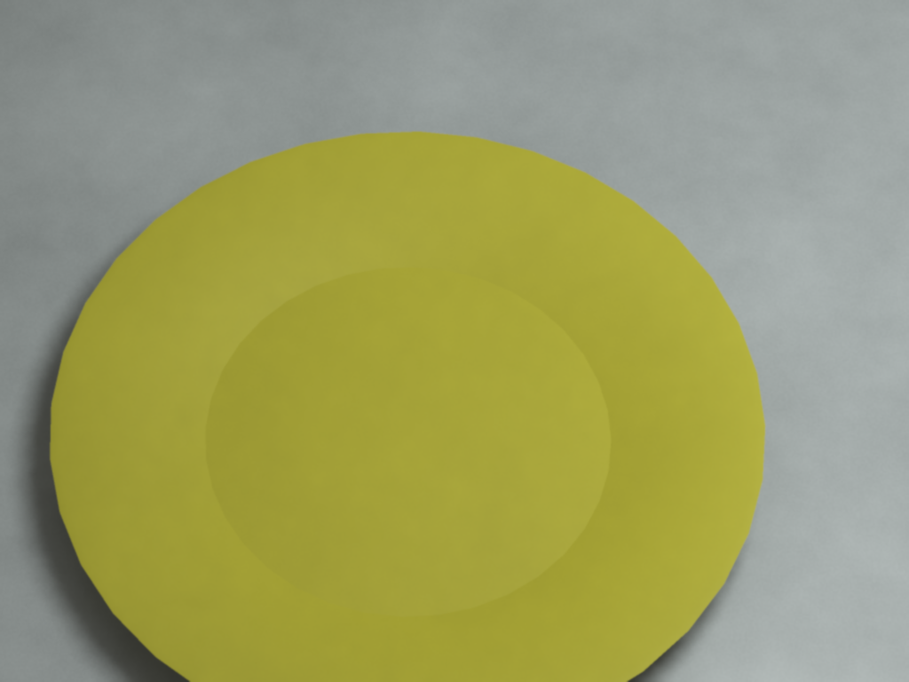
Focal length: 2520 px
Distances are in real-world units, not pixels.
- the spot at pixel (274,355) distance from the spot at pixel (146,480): 6.8 cm
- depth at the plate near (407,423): 86.5 cm
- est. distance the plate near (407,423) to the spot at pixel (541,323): 6.3 cm
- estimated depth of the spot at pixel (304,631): 81.6 cm
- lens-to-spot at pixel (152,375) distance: 86.6 cm
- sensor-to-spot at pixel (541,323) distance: 88.9 cm
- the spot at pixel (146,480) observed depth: 84.3 cm
